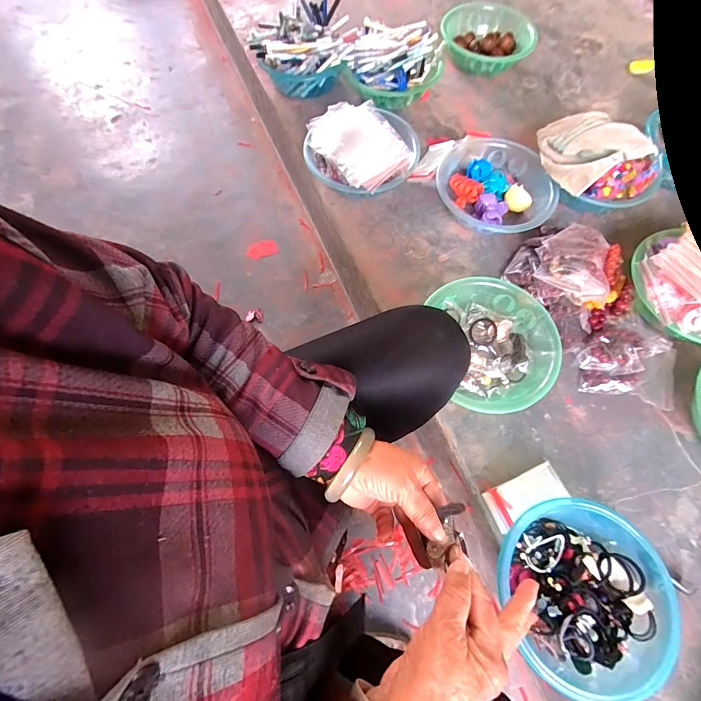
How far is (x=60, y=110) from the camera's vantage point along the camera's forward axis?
1234mm

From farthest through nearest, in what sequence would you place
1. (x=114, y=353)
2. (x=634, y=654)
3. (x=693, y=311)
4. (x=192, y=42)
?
(x=192, y=42)
(x=693, y=311)
(x=634, y=654)
(x=114, y=353)

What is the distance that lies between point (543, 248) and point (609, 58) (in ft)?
2.549

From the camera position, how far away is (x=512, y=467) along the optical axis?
601 millimetres

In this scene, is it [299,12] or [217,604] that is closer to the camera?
[217,604]

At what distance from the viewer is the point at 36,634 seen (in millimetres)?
113

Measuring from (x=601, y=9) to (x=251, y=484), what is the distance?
1568mm

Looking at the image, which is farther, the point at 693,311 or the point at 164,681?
the point at 693,311

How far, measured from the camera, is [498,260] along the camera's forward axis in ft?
2.437

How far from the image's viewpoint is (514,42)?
0.925 m

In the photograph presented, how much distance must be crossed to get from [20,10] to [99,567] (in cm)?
223.0

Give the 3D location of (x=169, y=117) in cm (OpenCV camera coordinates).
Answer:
(-58.0, -74.6, 117.1)

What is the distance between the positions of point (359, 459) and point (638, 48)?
4.537 feet

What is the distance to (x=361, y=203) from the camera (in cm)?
79.5

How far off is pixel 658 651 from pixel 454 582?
0.413m

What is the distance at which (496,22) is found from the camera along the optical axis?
0.937 meters

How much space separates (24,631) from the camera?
0.111 meters

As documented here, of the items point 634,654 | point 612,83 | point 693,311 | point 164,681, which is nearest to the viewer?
point 164,681

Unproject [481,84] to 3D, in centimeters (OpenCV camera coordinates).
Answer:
(32.9, -66.7, 91.9)

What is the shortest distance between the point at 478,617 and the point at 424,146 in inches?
34.68

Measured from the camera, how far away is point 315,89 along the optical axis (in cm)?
87.6

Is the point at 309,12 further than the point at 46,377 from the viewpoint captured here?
Yes

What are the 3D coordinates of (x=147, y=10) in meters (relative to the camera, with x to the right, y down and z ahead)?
(-0.753, -1.261, 1.358)
